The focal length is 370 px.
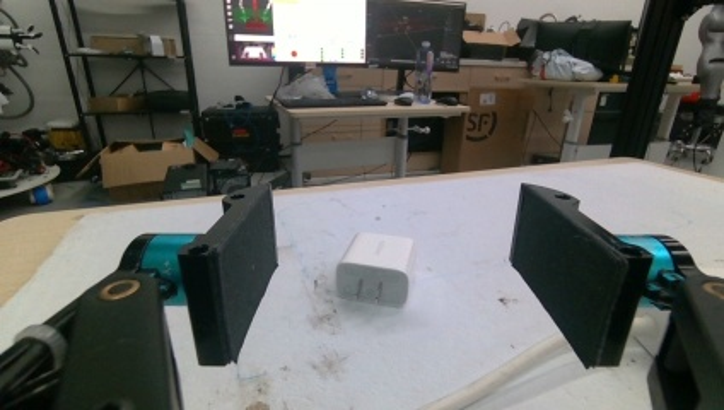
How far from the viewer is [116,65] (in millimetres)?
2671

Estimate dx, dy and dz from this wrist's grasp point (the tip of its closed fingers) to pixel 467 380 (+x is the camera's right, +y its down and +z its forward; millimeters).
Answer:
(43, 86, 73)

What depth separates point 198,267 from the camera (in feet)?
0.231

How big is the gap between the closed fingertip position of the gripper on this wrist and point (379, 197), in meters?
0.314

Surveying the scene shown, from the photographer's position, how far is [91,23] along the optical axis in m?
2.534

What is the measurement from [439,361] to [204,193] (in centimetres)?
132.2

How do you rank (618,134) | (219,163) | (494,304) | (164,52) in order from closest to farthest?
1. (494,304)
2. (618,134)
3. (219,163)
4. (164,52)

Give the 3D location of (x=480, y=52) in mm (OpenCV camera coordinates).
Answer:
(891, -1151, 2780)

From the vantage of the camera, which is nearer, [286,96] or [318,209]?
[318,209]

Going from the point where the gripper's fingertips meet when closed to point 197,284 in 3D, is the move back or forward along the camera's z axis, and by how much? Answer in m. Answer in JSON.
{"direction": "back", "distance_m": 0.040}

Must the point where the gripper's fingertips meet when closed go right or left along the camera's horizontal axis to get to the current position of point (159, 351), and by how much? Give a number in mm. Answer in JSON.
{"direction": "left", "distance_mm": 38}

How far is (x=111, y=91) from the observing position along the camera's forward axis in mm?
2715

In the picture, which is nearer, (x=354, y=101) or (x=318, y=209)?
(x=318, y=209)

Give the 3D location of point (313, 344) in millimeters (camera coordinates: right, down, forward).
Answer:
(-27, 77, 206)

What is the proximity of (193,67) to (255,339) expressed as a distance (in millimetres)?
2946

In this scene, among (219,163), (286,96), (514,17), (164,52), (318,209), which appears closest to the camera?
(318,209)

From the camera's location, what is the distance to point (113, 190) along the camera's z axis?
2.106 meters

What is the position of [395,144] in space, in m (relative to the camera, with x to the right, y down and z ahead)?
(0.179, -0.328, 2.013)

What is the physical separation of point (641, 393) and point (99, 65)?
337.1 cm

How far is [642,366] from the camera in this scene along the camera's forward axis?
0.195 m

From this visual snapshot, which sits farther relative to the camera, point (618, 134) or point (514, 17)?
point (514, 17)

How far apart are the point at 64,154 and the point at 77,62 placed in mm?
671

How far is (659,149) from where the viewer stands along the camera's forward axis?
225.1 cm

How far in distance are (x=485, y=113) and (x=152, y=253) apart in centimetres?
266.4

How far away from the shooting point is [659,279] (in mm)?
74

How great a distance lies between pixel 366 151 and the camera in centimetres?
199.8

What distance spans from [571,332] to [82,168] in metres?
3.167
